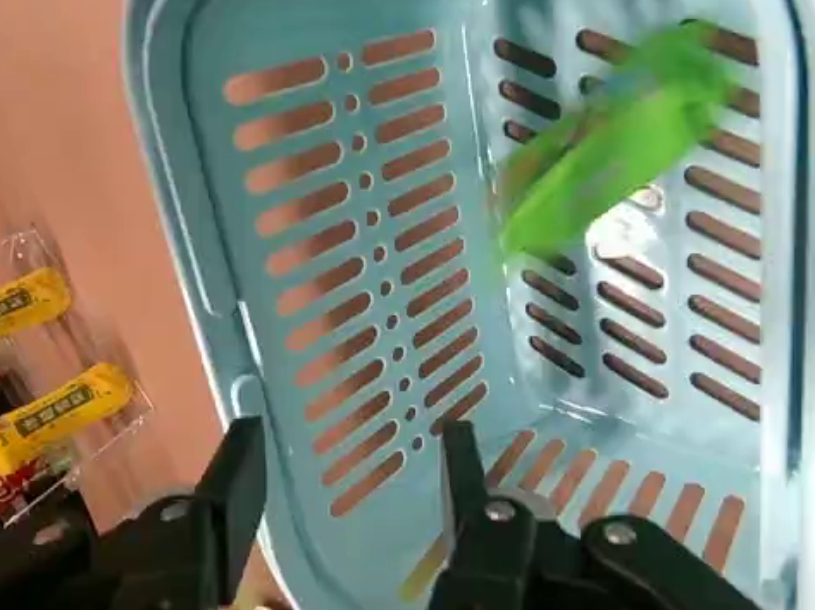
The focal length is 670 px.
What is the two-direction offset between the gripper axis and the green snack?
right 118 mm, then up 84 mm
Q: how far are the fingertips from the blue basket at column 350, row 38?
approx. 196 mm
If the hand keeps moving straight where it points, how far until the fingertips are level with the green snack?
approx. 129 mm
